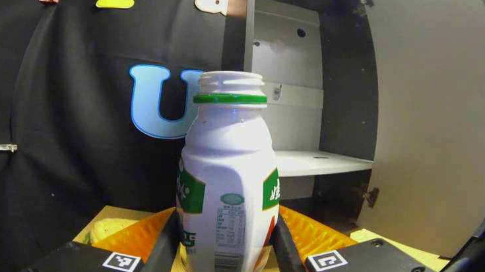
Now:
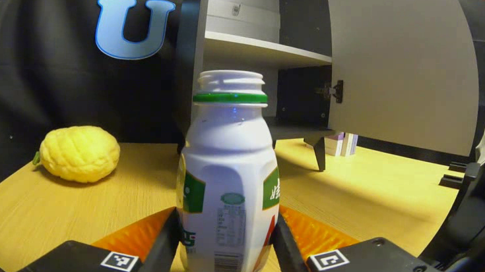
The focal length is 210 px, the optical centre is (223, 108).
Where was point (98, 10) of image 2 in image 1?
[131, 82]
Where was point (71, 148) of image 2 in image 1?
hidden
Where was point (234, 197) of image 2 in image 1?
moved
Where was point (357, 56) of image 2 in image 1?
[398, 165]
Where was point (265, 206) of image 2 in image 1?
on the gripper
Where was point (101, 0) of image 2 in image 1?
[133, 71]
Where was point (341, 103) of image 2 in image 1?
[373, 208]
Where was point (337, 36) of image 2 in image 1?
[383, 130]
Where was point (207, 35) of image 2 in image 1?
hidden
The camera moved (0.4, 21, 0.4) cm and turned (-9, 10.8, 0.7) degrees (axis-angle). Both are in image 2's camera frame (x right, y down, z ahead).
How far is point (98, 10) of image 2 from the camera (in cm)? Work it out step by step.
In image 1: (131, 82)
Lens distortion: too large to triangulate
Depth by eye ≈ 60.5 cm
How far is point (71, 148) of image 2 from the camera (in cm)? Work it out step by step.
In image 1: hidden, so can't triangulate
Depth by eye ≈ 30.9 cm
